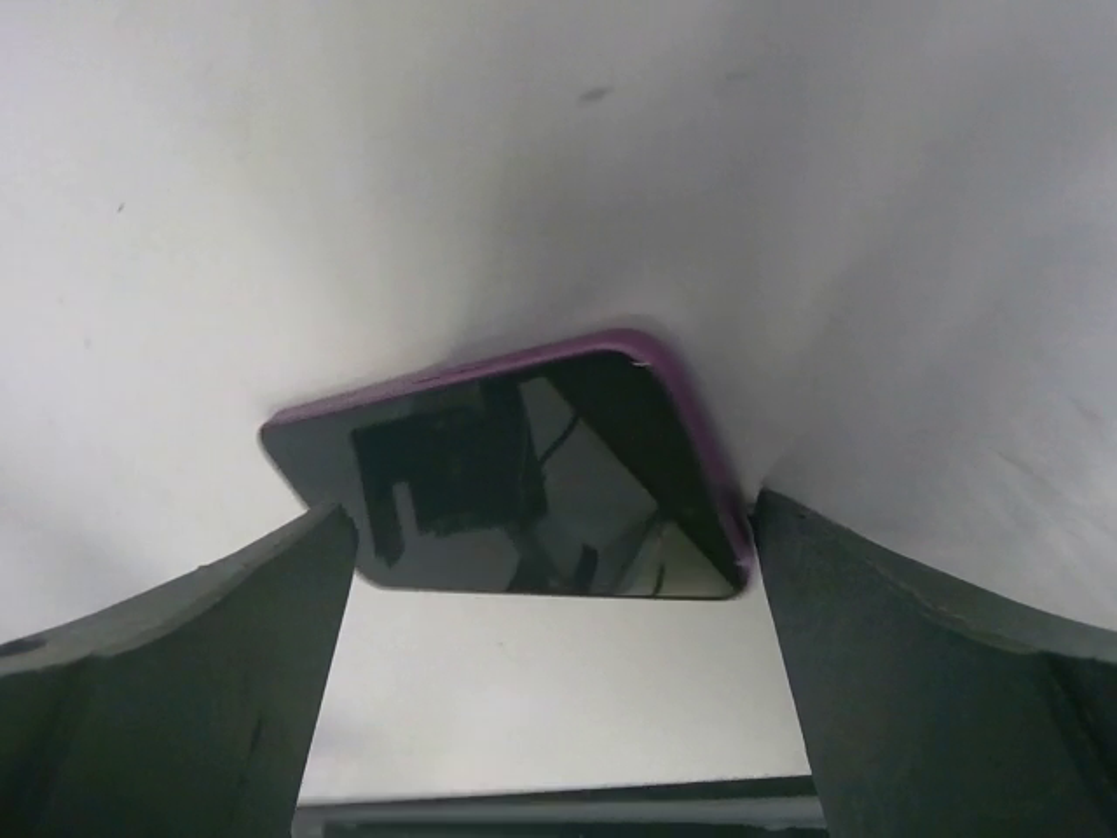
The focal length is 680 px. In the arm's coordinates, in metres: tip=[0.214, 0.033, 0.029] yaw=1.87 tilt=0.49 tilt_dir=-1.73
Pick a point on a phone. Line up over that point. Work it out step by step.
Phone: pixel (507, 480)
Where the gripper would land: (583, 465)
Error right in the image ~ -0.022 m
Error up in the image ~ -0.013 m
Image right, in the arm's axes = (cos(yaw), sin(yaw)) = (cos(1.87), sin(1.87)) = (-0.295, 0.956)
Image up, in the arm's axes = (-sin(yaw), cos(yaw)) = (-0.956, -0.295)
Move = error right * image right + error up * image up = -0.022 * (-0.295, 0.956) + (-0.013) * (-0.956, -0.295) = (0.019, -0.017) m
Target = tip + move = (0.214, 0.033) + (0.019, -0.017) = (0.233, 0.016) m
Length of the move = sqrt(0.019**2 + (-0.017)**2) = 0.025 m
Lined up to begin with (within 0.02 m)? 0.025 >= 0.02, so no
